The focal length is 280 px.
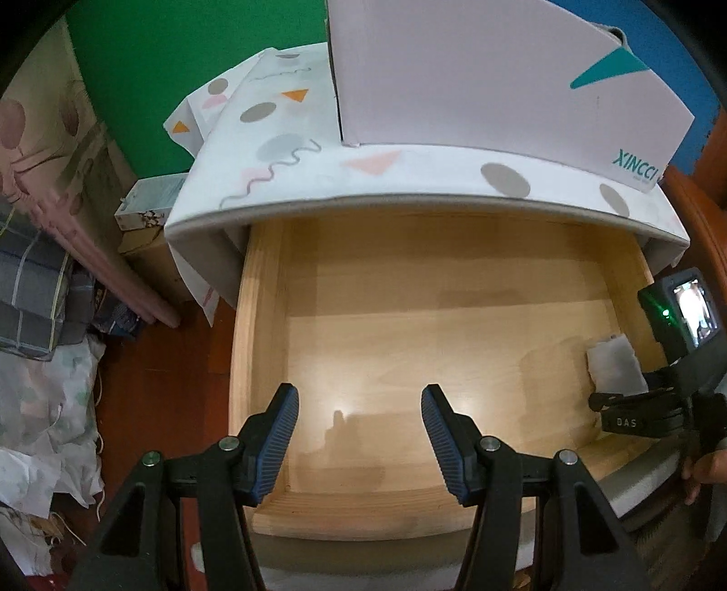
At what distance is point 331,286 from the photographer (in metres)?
0.267

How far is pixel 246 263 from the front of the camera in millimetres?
195

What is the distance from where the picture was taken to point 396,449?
0.688 ft

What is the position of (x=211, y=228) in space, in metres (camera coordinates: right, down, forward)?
(-0.083, -0.047, 0.137)

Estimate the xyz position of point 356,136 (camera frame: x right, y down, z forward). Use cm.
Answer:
(-0.2, -10.2, 13.9)

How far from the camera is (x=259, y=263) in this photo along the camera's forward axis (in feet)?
0.647

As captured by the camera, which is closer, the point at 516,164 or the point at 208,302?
the point at 516,164

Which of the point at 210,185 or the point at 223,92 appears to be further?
the point at 223,92

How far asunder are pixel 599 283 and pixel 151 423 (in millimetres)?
908

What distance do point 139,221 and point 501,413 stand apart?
0.669 metres

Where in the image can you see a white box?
(500, 73)

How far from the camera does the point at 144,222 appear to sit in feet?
1.388

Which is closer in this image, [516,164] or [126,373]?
[516,164]

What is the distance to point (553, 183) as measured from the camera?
0.132m

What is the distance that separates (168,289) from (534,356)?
70.5cm

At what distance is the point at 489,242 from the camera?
283 millimetres

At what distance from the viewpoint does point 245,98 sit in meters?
0.187

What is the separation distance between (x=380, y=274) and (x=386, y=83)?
0.182 metres
